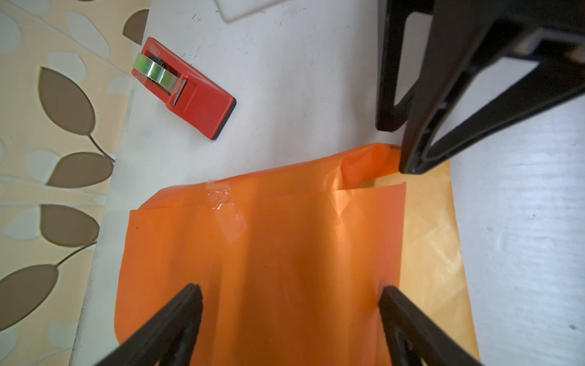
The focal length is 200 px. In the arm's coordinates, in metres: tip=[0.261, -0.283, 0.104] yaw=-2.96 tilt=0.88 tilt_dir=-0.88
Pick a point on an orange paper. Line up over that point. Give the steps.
Orange paper: pixel (285, 237)
Going straight down, the gripper lands at: (301, 295)
Error right in the image: about -0.009 m
Error up in the image: about 0.027 m
Image right, in the arm's axes = (cos(yaw), sin(yaw)) = (cos(-2.96), sin(-2.96)) = (-0.984, -0.181)
Image up, in the arm's axes = (-sin(yaw), cos(yaw)) = (0.181, -0.984)
Move = error right * image right + error up * image up = -0.009 * (-0.984, -0.181) + 0.027 * (0.181, -0.984) = (0.014, -0.025) m
Target = tip + move = (0.261, -0.283) + (0.014, -0.025) = (0.275, -0.308) m
Length of the move = sqrt(0.014^2 + (-0.025)^2) = 0.029 m
Lined up before the move (within 0.02 m)? 0.029 >= 0.02, so no
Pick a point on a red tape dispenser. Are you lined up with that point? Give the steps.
Red tape dispenser: pixel (187, 92)
Going straight down, the gripper lands at: (301, 295)
Error right in the image: about -0.147 m
Error up in the image: about 0.179 m
Image right, in the arm's axes = (cos(yaw), sin(yaw)) = (cos(-2.96), sin(-2.96)) = (-0.984, -0.181)
Image up, in the arm's axes = (-sin(yaw), cos(yaw)) = (0.181, -0.984)
Move = error right * image right + error up * image up = -0.147 * (-0.984, -0.181) + 0.179 * (0.181, -0.984) = (0.177, -0.150) m
Target = tip + move = (0.261, -0.283) + (0.177, -0.150) = (0.438, -0.433) m
Length of the move = sqrt(0.177^2 + (-0.150)^2) = 0.232 m
Lined up (within 0.02 m)? 0.232 >= 0.02, so no
